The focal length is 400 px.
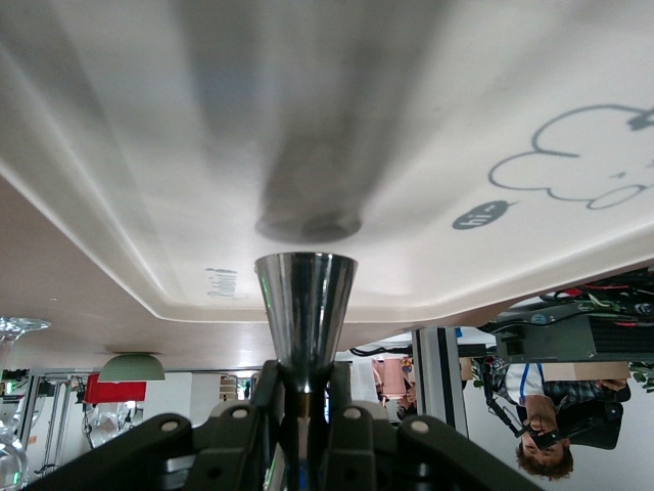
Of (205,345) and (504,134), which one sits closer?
(504,134)

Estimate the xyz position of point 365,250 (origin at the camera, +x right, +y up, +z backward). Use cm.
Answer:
(1.7, 0.0, -18.9)

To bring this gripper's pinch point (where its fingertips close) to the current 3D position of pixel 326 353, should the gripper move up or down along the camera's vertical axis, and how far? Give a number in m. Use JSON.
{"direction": "up", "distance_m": 0.026}

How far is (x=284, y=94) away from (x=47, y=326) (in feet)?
1.427

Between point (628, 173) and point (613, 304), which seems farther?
point (613, 304)

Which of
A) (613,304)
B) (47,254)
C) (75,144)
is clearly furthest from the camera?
(613,304)

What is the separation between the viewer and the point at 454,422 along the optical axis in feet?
1.357

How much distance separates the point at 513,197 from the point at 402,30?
3.48 inches

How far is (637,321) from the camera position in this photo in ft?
1.051

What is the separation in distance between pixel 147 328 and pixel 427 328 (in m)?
0.322

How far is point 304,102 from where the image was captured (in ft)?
0.281

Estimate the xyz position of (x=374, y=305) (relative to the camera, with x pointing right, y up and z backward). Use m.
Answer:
(0.037, -0.046, -0.333)

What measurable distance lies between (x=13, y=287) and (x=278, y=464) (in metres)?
0.225

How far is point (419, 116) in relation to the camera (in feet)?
0.301

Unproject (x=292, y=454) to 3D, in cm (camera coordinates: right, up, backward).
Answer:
(-1.3, -6.9, -13.2)

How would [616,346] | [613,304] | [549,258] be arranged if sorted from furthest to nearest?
1. [616,346]
2. [613,304]
3. [549,258]

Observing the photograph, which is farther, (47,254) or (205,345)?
(205,345)

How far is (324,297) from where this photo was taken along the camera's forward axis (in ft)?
0.448

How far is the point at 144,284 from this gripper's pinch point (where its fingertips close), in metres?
0.113

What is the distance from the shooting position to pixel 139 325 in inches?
17.21

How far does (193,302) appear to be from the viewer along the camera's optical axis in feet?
0.966

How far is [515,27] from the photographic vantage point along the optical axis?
0.068 meters

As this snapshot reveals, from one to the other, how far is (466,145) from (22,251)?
0.197 m

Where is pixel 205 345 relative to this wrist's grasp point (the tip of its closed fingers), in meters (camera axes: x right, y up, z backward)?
(-0.200, -0.099, -0.504)

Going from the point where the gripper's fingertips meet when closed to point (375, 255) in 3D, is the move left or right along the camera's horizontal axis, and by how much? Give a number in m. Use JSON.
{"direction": "right", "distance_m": 0.033}

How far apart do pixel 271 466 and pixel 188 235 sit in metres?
0.092

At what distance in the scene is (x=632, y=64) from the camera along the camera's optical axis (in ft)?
0.257
